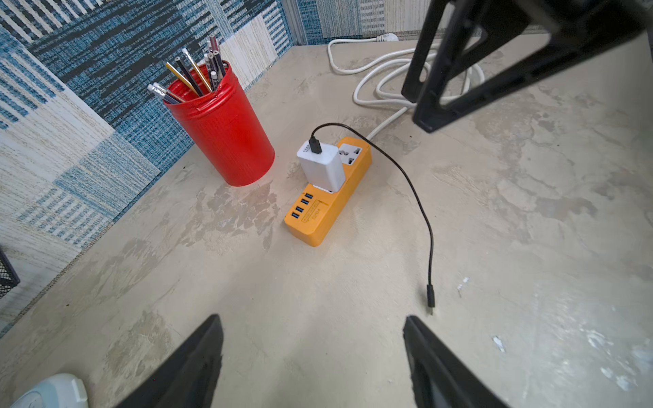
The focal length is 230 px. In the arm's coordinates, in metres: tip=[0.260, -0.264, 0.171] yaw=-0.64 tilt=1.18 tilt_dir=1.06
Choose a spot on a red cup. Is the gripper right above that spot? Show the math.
Red cup: at (219, 130)
Going straight down, the gripper lands at: (365, 367)
Offset right in the picture ≈ -0.154 m
Offset up in the picture ≈ 0.252 m
Picture right, in the arm's axes = (cos(yaw), sin(yaw)) = (cos(-0.64), sin(-0.64)) = (0.802, -0.597)
Picture up, in the arm's axes = (-sin(yaw), cos(yaw)) = (0.597, 0.802)
Move = offset right × picture right + offset up × picture up = -0.154 × (0.802, -0.597) + 0.252 × (0.597, 0.802) = (0.027, 0.294) m
Target = tip + move = (0.260, -0.264) + (0.027, 0.294) = (0.287, 0.030) m
Length of the move = √(0.027² + 0.294²) = 0.295 m
Lined up (within 0.02 m)? 0.295 ≥ 0.02, so no
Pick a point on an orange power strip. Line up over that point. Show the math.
Orange power strip: at (318, 219)
Going straight down, the gripper lands at: (365, 367)
Offset right in the picture ≈ -0.034 m
Offset up in the picture ≈ 0.138 m
Picture right, in the arm's axes = (cos(yaw), sin(yaw)) = (cos(-0.64), sin(-0.64)) = (0.802, -0.597)
Picture up, in the arm's axes = (-sin(yaw), cos(yaw)) = (0.597, 0.802)
Move = offset right × picture right + offset up × picture up = -0.034 × (0.802, -0.597) + 0.138 × (0.597, 0.802) = (0.055, 0.131) m
Target = tip + move = (0.260, -0.264) + (0.055, 0.131) = (0.315, -0.133) m
Length of the move = √(0.055² + 0.131²) = 0.142 m
Already lined up (within 0.02 m)? 0.142 ≥ 0.02, so no
